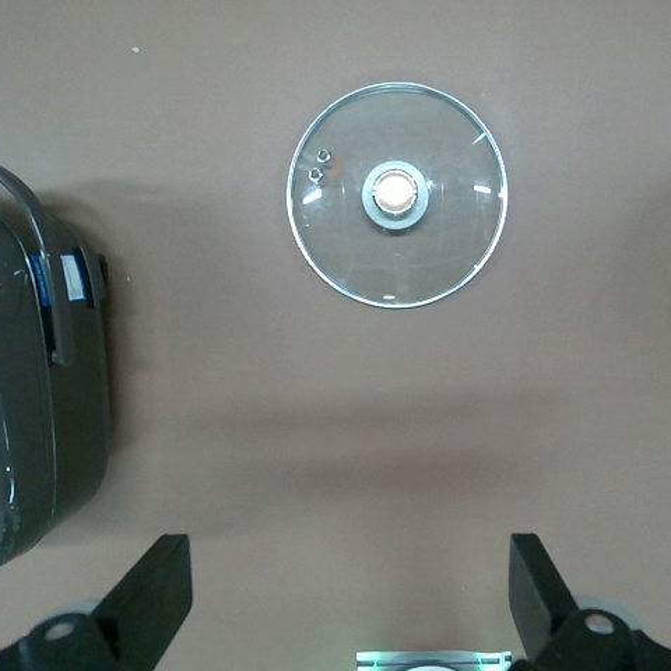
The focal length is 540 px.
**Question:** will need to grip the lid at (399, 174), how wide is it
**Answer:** about 23.8 centimeters

